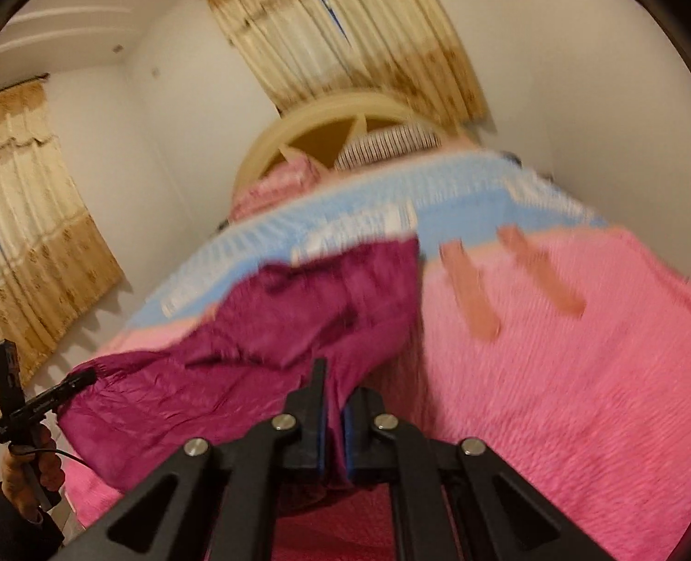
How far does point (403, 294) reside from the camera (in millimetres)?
388

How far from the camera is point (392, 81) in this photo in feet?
5.105

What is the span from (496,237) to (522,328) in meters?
0.250

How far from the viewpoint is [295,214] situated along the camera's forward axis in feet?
3.925

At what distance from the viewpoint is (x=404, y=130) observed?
1492 millimetres

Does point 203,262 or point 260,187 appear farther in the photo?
point 260,187

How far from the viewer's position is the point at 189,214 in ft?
7.811

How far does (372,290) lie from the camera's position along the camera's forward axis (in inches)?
16.19

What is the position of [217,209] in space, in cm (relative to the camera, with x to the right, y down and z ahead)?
(-114.1, -64.9, 230.9)

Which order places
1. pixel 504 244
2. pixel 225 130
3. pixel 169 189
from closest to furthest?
1. pixel 504 244
2. pixel 225 130
3. pixel 169 189

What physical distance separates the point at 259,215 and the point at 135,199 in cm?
133.6

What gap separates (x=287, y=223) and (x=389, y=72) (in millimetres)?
1364

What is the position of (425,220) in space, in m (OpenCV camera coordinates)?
(0.192, -0.145, 0.652)

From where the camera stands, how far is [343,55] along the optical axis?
147.3cm

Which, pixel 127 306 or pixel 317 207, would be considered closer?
pixel 317 207

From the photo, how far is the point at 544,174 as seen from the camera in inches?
64.54

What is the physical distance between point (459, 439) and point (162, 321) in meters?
0.865

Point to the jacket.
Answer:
(266, 331)
